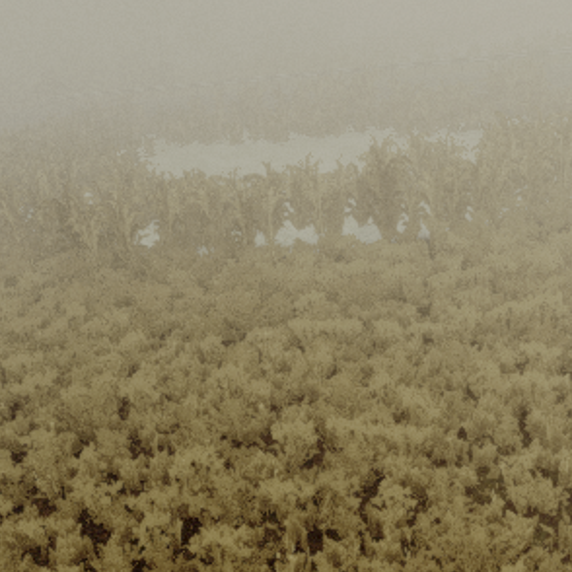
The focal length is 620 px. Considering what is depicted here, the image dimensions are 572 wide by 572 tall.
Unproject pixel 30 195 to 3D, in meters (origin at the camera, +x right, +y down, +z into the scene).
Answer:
(-6.98, -2.42, 16.76)

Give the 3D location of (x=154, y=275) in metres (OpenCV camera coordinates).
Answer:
(-2.83, -0.20, 13.21)

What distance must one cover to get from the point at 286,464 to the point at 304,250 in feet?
22.4

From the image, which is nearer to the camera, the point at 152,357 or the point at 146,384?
the point at 146,384

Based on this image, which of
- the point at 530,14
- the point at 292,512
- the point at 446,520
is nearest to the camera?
the point at 446,520

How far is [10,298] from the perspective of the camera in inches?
499

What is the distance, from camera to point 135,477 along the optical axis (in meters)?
7.20

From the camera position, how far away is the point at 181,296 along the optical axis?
12437 mm

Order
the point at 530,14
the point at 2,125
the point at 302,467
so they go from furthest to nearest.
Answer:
the point at 530,14
the point at 2,125
the point at 302,467

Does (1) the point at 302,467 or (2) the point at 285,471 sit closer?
(2) the point at 285,471

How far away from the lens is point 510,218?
530 inches

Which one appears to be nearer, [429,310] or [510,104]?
[429,310]

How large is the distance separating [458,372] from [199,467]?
367 centimetres

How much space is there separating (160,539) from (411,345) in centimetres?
456

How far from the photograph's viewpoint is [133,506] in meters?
7.12

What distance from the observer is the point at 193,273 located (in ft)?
43.2

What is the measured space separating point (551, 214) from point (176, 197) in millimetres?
8481

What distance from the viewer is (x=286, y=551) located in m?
6.20

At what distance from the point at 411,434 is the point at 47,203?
10545mm
